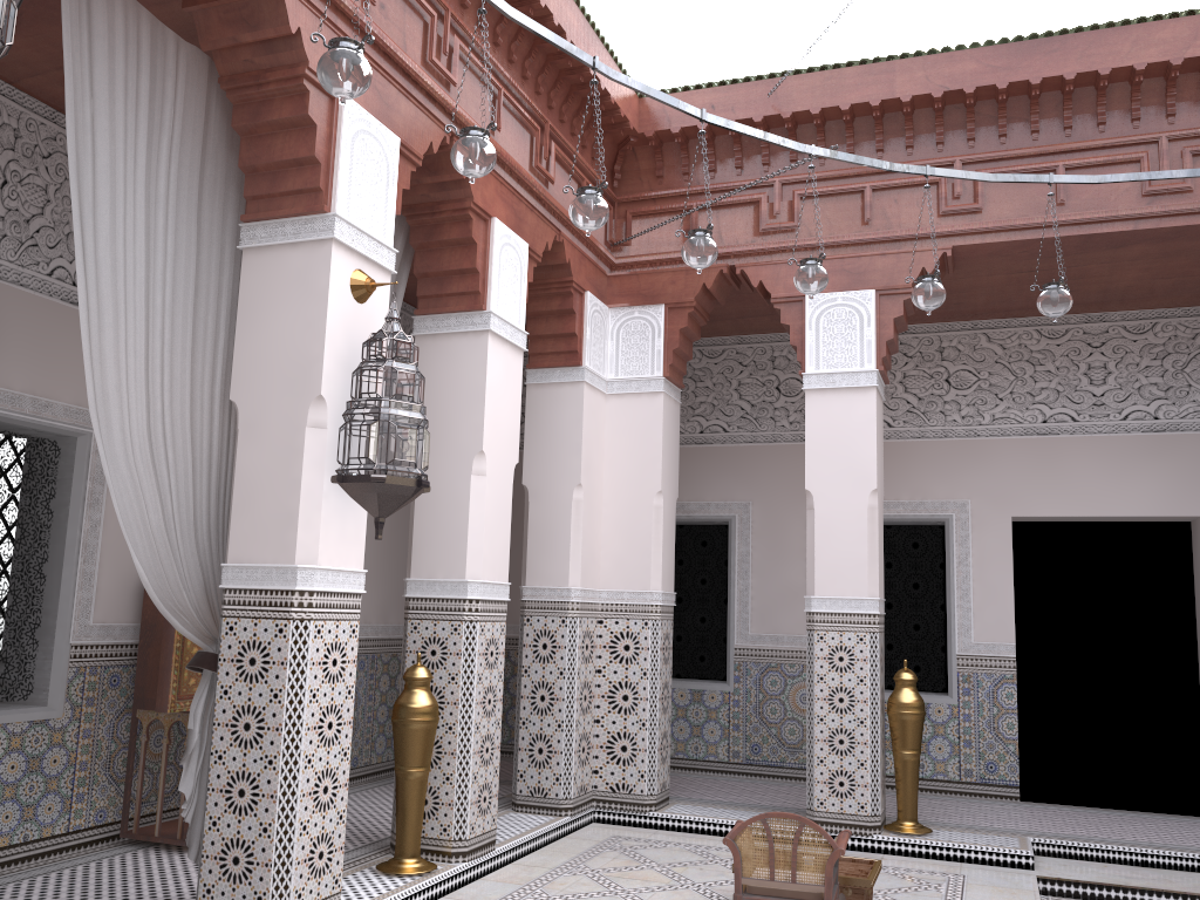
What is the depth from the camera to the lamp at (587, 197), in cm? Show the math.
Edges: (593, 57), (602, 227)
True size parallel to the image plane ≈ 33.6 cm
Size in the image = √((602 − 593)² + (227 − 57)²) = 170 px
Focal length ≈ 1040 px
Distance from the camera = focal length × true size / size in the image = 1040 × 33.6 / 170 = 205.6 cm
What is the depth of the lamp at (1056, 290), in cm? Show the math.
Edges: (1050, 173), (1069, 310)
True size parallel to the image plane ≈ 33.4 cm
Size in the image = √((1069 − 1050)² + (310 − 173)²) = 138 px
Distance from the camera = focal length × true size / size in the image = 1040 × 33.4 / 138 = 251.7 cm
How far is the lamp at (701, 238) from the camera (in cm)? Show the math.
Edges: (700, 122), (712, 263)
True size parallel to the image plane ≈ 30.7 cm
Size in the image = √((712 − 700)² + (263 − 122)²) = 142 px
Distance from the camera = focal length × true size / size in the image = 1040 × 30.7 / 142 = 224.8 cm
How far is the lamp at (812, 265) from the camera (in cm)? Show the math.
Edges: (808, 155), (821, 292)
True size parallel to the image plane ≈ 31.6 cm
Size in the image = √((821 − 808)² + (292 − 155)²) = 138 px
Distance from the camera = focal length × true size / size in the image = 1040 × 31.6 / 138 = 238.1 cm
